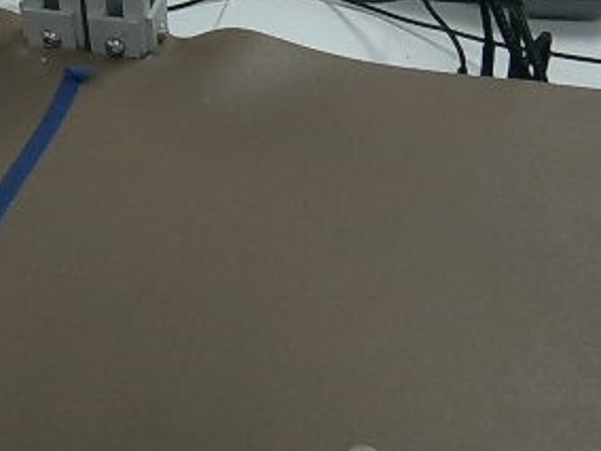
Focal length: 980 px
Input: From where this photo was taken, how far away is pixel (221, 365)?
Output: 35.1 cm
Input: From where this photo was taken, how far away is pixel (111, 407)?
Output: 33.6 cm
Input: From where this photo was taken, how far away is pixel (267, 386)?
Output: 34.5 cm
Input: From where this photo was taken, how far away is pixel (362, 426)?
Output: 33.5 cm
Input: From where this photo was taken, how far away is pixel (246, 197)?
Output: 41.5 cm
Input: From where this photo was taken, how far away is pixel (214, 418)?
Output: 33.4 cm
